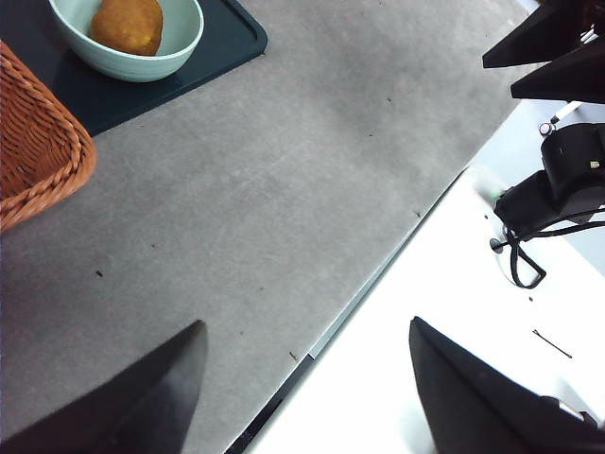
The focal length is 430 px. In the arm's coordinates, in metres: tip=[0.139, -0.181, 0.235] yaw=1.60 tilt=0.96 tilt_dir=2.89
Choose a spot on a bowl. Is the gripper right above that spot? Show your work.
Bowl: at (183, 16)
Going straight down, the gripper lands at: (197, 426)
Offset right in the image: about -0.064 m
Offset up in the image: about 0.334 m
Image right, in the arm's axes = (cos(yaw), sin(yaw)) = (cos(1.60), sin(1.60)) = (-0.029, 1.000)
Image up, in the arm's axes = (-sin(yaw), cos(yaw)) = (-1.000, -0.029)
Move = offset right * image right + offset up * image up = -0.064 * (-0.029, 1.000) + 0.334 * (-1.000, -0.029) = (-0.332, -0.074) m
Goal = tip + move = (0.139, -0.181) + (-0.332, -0.074) = (-0.193, -0.255) m
Distance to move = sqrt((-0.332)^2 + (-0.074)^2) = 0.340 m
Lined up (within 0.02 m)? 0.340 >= 0.02, so no
